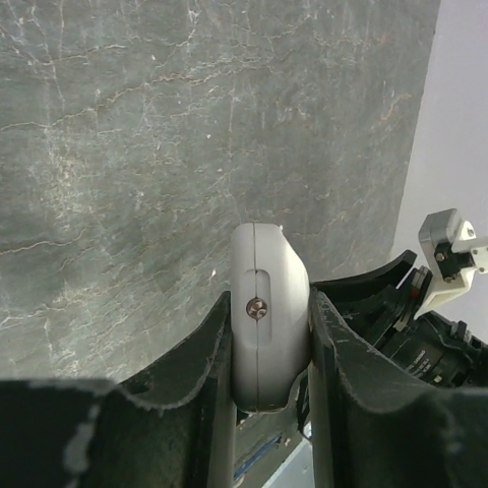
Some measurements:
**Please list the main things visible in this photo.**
Veined grey surface, white rounded casing, dark gripper fingers, black-and-white mechanism

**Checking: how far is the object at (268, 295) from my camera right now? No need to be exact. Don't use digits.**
four inches

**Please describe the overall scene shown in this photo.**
The view looks towards a grey-green surface with pale, marble-like veins. A smooth white part with a screw sits between dark gripper fingers in the lower foreground. A black and white mechanical assembly is visible at one side, near a plain pale area.

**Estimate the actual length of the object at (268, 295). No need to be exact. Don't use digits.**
two inches

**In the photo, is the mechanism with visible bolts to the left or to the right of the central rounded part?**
Right

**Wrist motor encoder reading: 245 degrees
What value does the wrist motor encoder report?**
245 degrees

